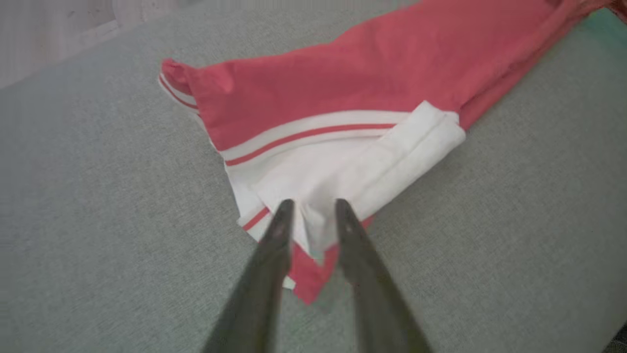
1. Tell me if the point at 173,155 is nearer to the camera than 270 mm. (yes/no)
yes
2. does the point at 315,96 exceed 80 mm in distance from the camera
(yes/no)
yes
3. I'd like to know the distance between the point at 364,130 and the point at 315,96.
40 mm
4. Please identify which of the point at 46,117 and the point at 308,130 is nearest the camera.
the point at 308,130
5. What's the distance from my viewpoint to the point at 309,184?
146 mm
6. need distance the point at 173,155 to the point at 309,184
107 mm
